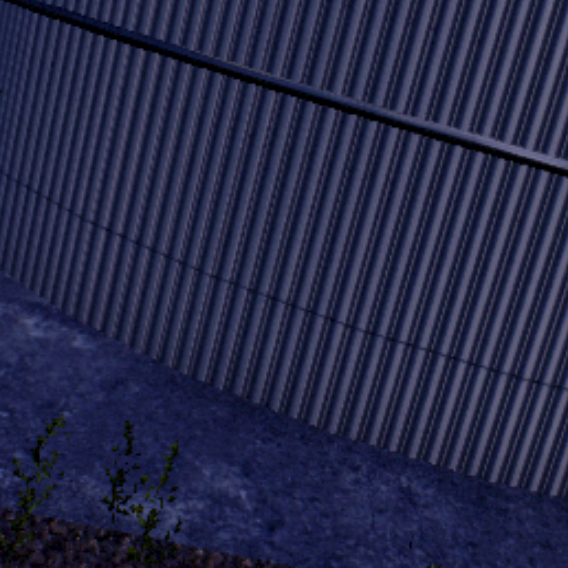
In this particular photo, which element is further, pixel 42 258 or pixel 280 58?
pixel 42 258

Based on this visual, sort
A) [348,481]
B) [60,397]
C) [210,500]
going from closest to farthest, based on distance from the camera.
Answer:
[210,500]
[348,481]
[60,397]

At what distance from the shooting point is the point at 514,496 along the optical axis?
19.7 feet

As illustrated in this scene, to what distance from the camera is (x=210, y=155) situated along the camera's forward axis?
6.38 metres

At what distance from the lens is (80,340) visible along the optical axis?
7.15 m

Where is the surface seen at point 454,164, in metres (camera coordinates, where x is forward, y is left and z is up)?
(5.52, -1.41, 0.99)

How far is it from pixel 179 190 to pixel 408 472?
319cm

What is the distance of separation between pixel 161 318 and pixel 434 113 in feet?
10.5

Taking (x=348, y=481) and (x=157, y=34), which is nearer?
(x=348, y=481)

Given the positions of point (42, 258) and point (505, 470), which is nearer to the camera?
point (505, 470)

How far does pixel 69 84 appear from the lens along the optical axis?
730 cm

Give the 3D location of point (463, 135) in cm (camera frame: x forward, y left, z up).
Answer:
(542, -146, 120)

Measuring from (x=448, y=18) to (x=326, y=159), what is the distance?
1.54 m

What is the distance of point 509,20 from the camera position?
510 centimetres

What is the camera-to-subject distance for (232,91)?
6.16 m

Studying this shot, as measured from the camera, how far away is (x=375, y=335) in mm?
6095

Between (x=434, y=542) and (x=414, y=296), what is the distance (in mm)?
1871

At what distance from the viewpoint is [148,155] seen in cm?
675

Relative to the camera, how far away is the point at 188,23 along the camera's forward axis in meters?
6.29

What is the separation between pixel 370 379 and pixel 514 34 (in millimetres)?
3144

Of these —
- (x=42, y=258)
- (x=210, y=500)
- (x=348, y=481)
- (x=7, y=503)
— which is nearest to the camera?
(x=7, y=503)

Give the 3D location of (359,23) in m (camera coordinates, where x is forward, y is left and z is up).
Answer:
(5.53, -0.63, 2.14)

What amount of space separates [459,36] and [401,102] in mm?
701
